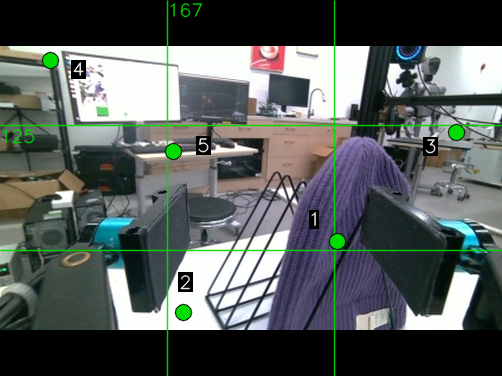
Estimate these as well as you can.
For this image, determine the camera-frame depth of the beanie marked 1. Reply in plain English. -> Around 0.22 meters.
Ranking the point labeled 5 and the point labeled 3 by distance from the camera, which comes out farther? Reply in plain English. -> The point labeled 3 is further away.
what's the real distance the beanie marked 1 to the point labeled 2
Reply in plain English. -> The distance is about 0.23 meters.
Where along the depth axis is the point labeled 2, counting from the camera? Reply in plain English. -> Somewhere near 0.33 meters.
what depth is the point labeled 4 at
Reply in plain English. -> The camera is 2.20 meters from the point labeled 4.
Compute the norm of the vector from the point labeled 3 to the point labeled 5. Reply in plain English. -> Approximately 4.09 meters.
